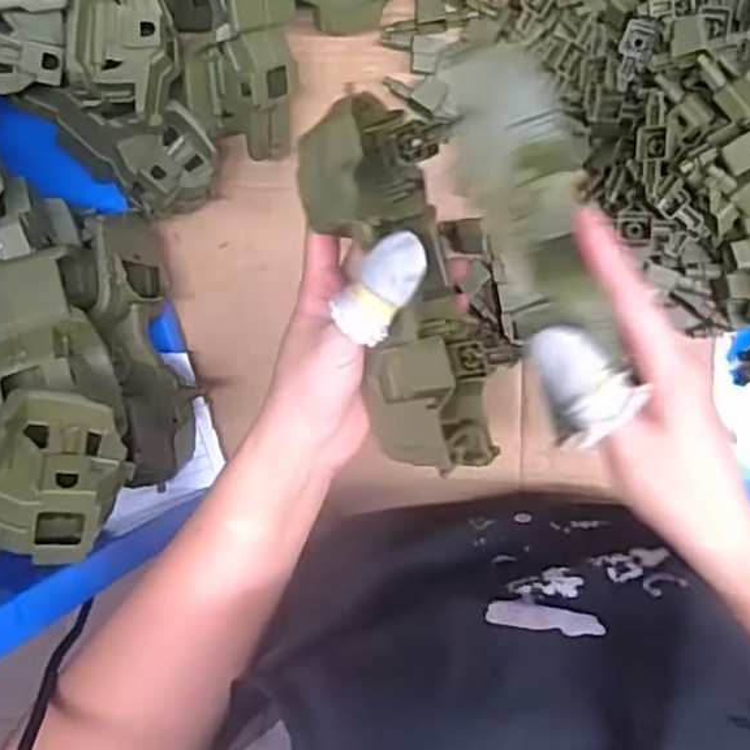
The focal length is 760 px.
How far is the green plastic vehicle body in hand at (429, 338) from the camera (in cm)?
36.7
